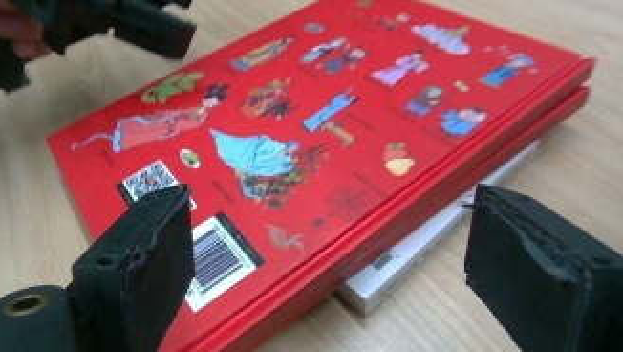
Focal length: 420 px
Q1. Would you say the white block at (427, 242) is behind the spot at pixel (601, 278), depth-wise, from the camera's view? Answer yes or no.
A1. yes

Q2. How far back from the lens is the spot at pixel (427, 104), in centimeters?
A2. 20.7 cm

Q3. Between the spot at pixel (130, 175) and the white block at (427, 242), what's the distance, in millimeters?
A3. 142 mm

